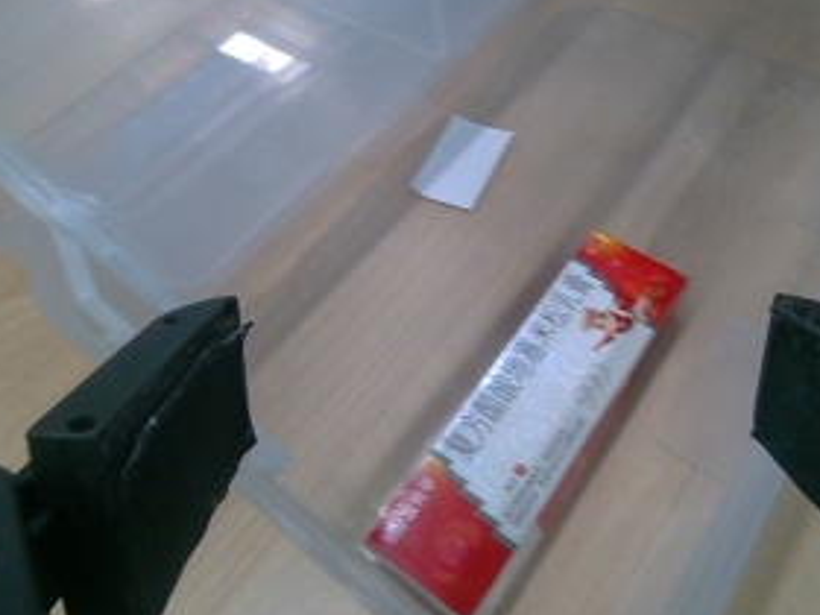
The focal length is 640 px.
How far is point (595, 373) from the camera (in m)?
0.21
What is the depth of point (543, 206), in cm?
28.4
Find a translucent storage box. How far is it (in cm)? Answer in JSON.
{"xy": [162, 109], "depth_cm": 34.5}
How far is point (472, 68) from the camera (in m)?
0.34
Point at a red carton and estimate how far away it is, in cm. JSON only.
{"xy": [472, 505], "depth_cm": 18.9}
